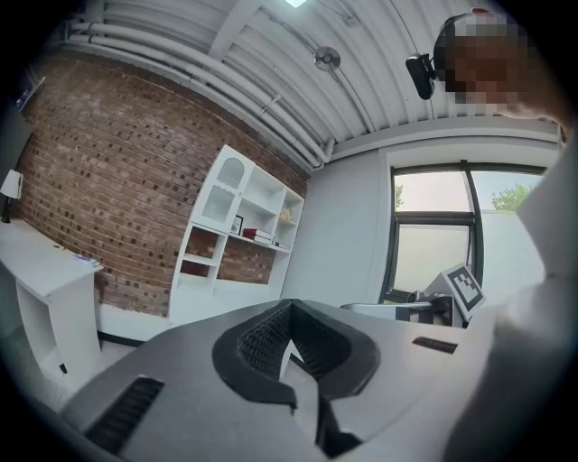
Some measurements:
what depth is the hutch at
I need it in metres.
1.29

